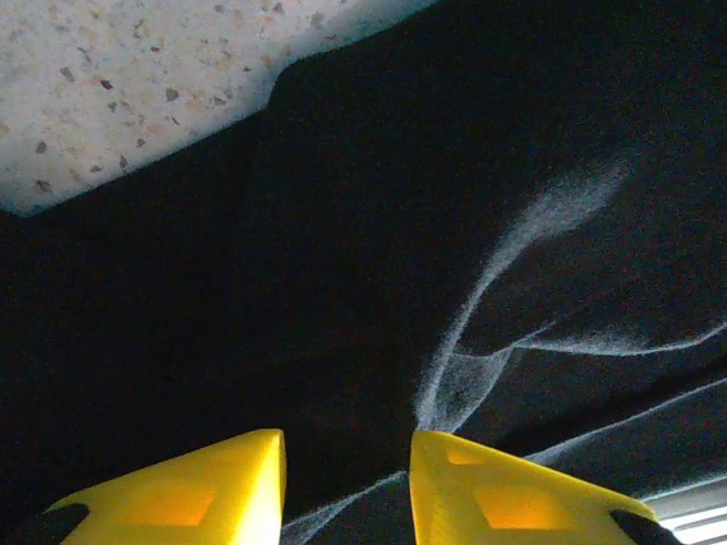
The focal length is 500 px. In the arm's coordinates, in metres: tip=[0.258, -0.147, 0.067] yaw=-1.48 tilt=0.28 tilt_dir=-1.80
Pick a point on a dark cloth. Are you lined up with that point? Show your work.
Dark cloth: pixel (473, 229)
Going straight down, the gripper lands at: (307, 327)
Error right in the image ≈ 0.037 m
Error up in the image ≈ 0.028 m
Image right, in the arm's axes = (cos(yaw), sin(yaw)) = (cos(-1.48), sin(-1.48)) = (0.091, -0.996)
Image up, in the arm's axes = (-sin(yaw), cos(yaw)) = (0.996, 0.091)
Move = error right · image right + error up · image up = 0.037 · (0.091, -0.996) + 0.028 · (0.996, 0.091) = (0.031, -0.034) m
Goal = tip + move = (0.258, -0.147) + (0.031, -0.034) = (0.289, -0.181) m
Length of the move = √(0.031² + (-0.034)²) = 0.046 m
Lined up (within 0.02 m)? 0.046 ≥ 0.02, so no
